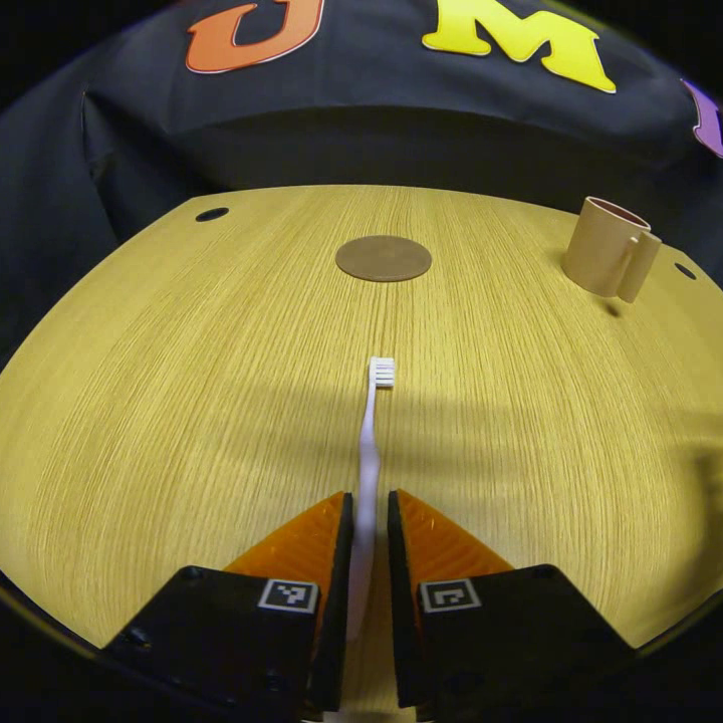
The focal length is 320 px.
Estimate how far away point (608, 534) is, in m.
0.122
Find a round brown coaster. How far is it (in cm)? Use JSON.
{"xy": [384, 257], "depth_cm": 28.1}
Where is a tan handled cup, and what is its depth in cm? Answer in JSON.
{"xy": [610, 261], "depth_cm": 22.5}
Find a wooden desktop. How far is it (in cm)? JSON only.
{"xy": [158, 402], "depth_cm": 17.7}
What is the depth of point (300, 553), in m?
0.091
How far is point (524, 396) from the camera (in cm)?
18.6
